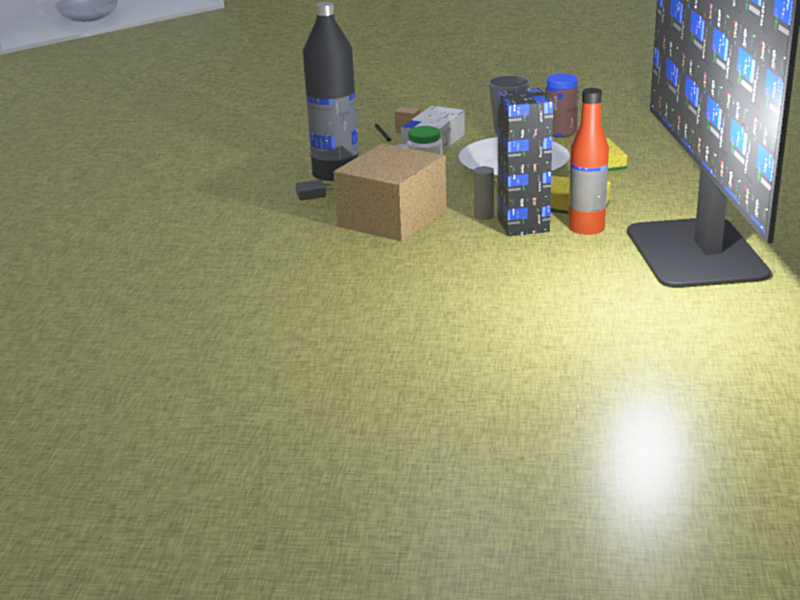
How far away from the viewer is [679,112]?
183.7 centimetres

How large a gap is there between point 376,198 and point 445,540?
77.6cm

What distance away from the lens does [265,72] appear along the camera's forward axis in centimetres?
275.3

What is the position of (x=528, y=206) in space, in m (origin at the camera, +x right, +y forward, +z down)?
(0.206, 1.887, -0.150)

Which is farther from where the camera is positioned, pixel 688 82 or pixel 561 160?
pixel 561 160

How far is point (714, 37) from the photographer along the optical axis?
1.656m

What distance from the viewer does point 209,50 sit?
9.630 ft

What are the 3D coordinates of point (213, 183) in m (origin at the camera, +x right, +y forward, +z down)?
(-0.341, 2.156, -0.213)

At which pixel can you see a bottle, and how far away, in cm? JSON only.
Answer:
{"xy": [589, 169], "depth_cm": 184.8}

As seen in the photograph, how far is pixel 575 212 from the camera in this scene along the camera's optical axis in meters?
1.893

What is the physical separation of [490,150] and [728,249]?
0.567 m

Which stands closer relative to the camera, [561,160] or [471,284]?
[471,284]

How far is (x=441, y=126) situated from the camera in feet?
7.315

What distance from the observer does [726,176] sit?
165.3 centimetres

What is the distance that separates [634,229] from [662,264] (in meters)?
0.130

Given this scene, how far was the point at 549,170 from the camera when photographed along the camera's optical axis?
1.864m

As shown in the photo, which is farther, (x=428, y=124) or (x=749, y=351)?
(x=428, y=124)

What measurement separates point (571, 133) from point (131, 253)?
0.896 meters

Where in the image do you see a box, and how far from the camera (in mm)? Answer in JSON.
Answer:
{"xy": [524, 161], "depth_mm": 1849}
